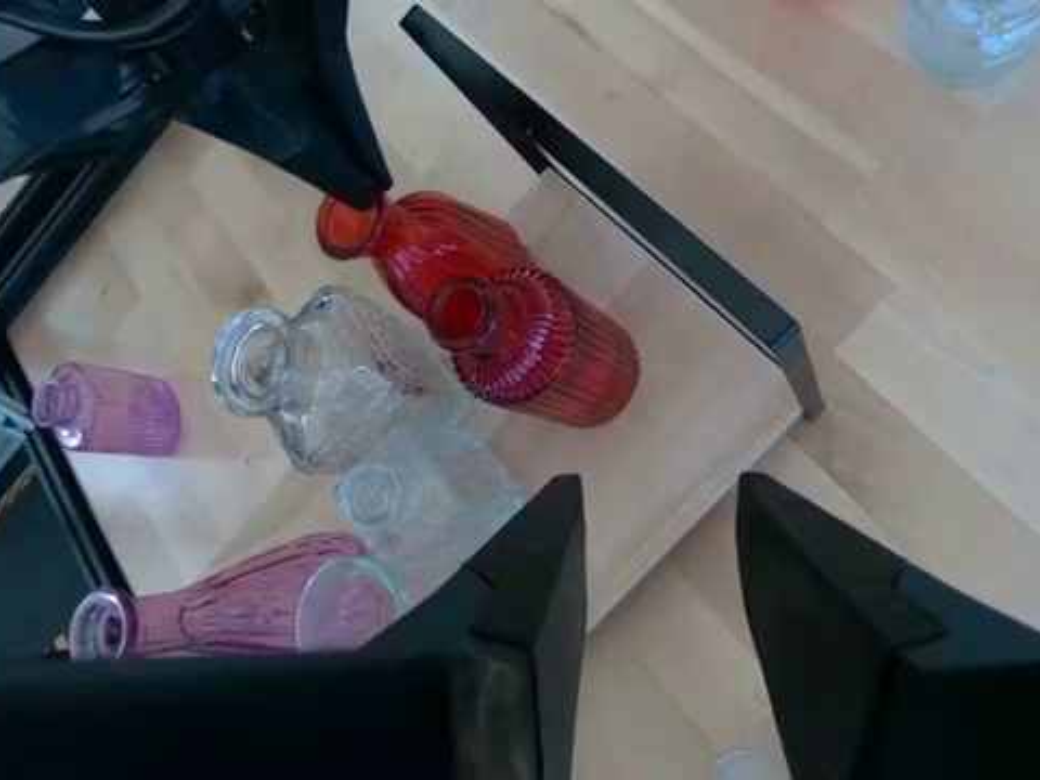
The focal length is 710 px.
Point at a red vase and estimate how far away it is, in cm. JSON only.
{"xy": [544, 358], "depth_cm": 27.4}
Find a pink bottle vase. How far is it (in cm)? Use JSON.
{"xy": [107, 410], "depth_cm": 49.6}
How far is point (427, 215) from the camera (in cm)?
30.1
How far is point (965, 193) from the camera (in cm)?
36.1
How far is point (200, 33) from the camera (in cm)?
21.8
